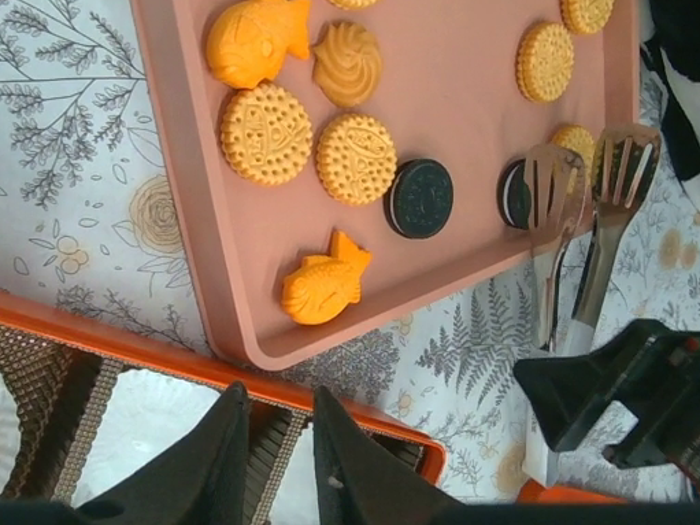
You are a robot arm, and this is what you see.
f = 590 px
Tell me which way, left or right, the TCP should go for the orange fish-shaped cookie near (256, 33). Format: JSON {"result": "left"}
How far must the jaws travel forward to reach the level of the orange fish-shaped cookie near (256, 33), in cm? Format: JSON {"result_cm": 18.9}
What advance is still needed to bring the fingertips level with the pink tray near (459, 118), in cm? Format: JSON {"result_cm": 24.5}
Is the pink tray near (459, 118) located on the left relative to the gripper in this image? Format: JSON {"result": false}
